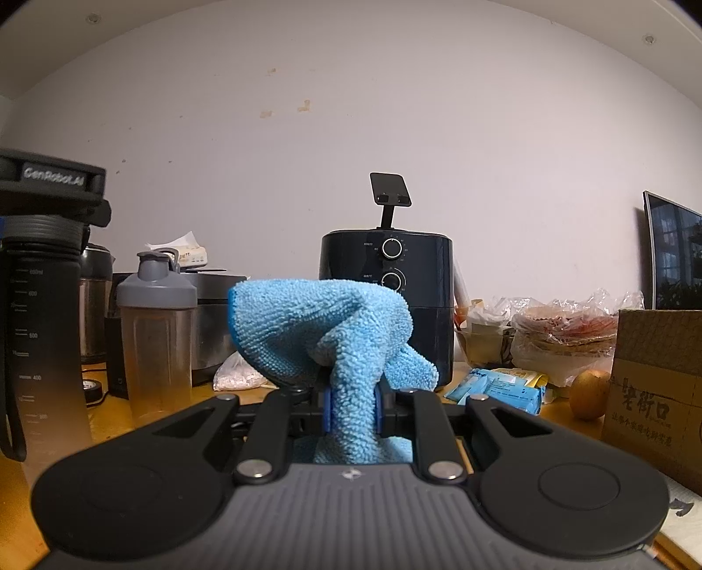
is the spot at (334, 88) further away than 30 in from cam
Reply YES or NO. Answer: YES
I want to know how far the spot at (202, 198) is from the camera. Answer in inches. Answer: about 39.7 in
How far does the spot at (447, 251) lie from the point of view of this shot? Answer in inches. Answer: about 22.2 in
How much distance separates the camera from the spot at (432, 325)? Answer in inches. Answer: about 21.5 in
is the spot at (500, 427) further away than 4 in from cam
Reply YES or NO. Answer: NO
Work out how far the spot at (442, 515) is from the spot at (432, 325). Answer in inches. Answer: about 20.4 in
